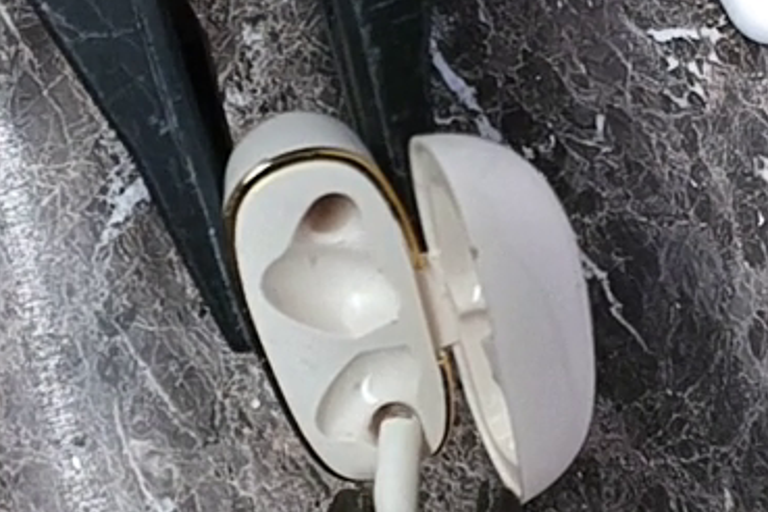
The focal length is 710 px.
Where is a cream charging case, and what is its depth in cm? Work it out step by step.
Location: (367, 300)
Edges: (244, 287), (589, 325)
Size in the image = sqrt((589 - 244)^2 + (325 - 287)^2) = 347 px
Real size ≈ 4.1 cm
Distance from the camera = focal length * real size / size in the image = 710 * 4.1 / 347 = 8.4 cm
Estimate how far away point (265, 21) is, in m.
0.259
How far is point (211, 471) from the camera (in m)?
0.207
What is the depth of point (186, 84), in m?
0.091
